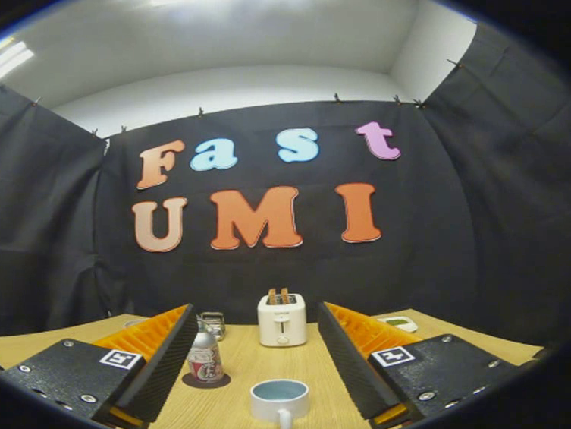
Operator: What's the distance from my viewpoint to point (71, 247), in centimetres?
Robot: about 90.9 centimetres
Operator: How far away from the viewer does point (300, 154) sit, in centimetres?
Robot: about 104.9 centimetres
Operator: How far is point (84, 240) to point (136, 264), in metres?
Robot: about 0.359 metres
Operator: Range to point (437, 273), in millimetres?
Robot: about 881 millimetres
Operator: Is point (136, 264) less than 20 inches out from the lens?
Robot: no
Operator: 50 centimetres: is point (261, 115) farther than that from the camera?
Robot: yes
